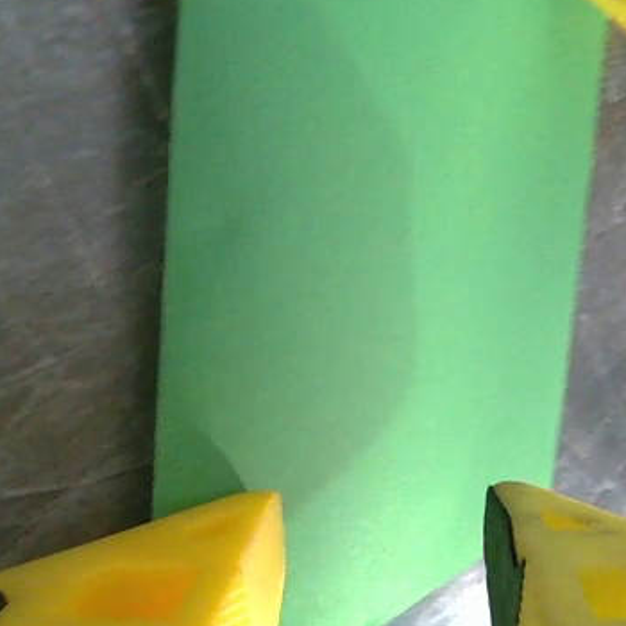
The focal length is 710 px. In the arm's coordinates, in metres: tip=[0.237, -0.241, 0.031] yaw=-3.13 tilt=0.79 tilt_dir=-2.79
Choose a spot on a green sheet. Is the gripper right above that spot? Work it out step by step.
Green sheet: pixel (389, 63)
Going straight down, the gripper lands at: (288, 465)
Error right in the picture: about 0.021 m
Error up in the picture: about 0.061 m
Picture right, in the arm's axes = (cos(yaw), sin(yaw)) = (cos(-3.13), sin(-3.13)) = (-1.000, -0.012)
Picture up, in the arm's axes = (-sin(yaw), cos(yaw)) = (0.012, -1.000)
Move = error right * picture right + error up * picture up = 0.021 * (-1.000, -0.012) + 0.061 * (0.012, -1.000) = (-0.020, -0.061) m
Target = tip + move = (0.237, -0.241) + (-0.020, -0.061) = (0.217, -0.302) m
Distance to move = sqrt((-0.020)^2 + (-0.061)^2) = 0.064 m
Lined up (within 0.02 m)? 0.064 >= 0.02, so no
